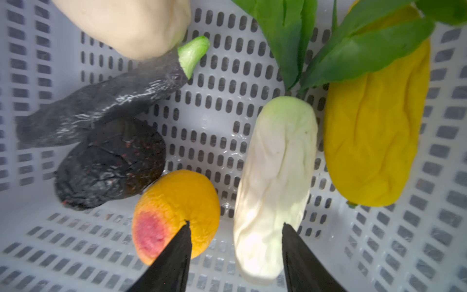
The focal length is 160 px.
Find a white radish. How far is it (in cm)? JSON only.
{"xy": [274, 176], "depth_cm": 10.6}
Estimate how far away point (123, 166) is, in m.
0.106
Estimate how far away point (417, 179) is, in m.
0.099
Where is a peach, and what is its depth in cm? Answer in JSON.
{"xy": [176, 196], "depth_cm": 11.0}
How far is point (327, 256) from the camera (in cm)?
15.8
